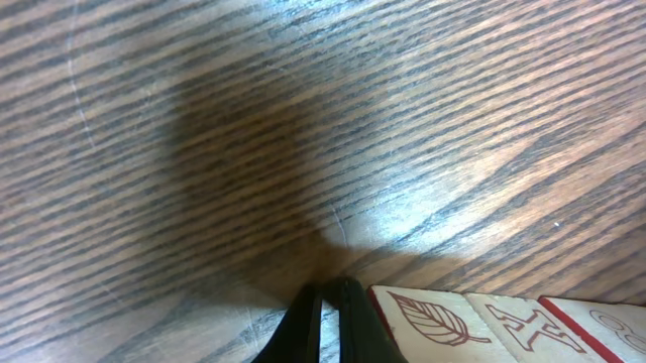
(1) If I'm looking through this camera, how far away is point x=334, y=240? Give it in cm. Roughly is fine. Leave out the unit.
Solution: 9
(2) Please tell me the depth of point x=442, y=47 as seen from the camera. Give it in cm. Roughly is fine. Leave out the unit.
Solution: 8
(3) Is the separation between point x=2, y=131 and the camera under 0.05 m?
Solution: No
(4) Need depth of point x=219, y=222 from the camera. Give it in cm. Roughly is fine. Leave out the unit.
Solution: 8
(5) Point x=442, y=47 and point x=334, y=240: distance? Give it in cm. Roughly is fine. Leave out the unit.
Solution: 6
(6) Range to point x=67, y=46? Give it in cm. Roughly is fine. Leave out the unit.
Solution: 7
